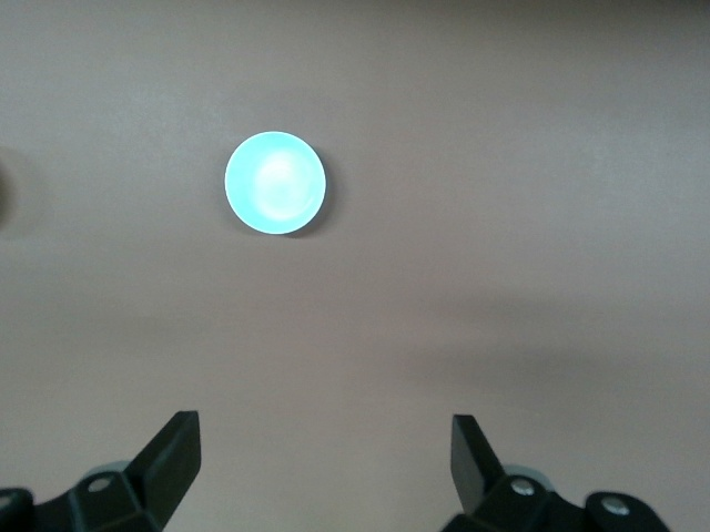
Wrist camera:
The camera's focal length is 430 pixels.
Prompt: For a 76 millimetres opening, is the blue bowl narrow enough?
Response: no

